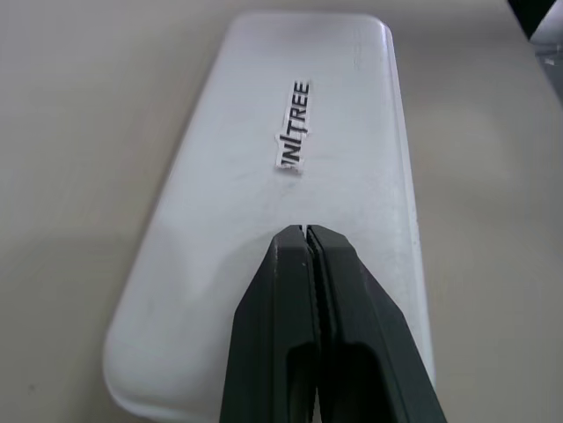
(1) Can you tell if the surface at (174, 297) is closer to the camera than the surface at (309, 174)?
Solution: yes
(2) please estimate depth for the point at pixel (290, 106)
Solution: 13.1 cm
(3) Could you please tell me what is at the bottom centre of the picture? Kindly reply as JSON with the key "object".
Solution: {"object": "black gripper fingers"}
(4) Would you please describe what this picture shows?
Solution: A flat, rounded rectangular object with a printed label lies on a plain surface, with the two dark fingers of a gripper in front of it.
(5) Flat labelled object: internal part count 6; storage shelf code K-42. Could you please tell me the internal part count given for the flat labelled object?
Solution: 6 parts
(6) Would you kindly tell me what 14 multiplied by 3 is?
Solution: It is 42.
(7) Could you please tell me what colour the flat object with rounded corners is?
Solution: The flat object with rounded corners is white.
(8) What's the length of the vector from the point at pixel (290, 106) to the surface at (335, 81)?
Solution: 2.3 cm
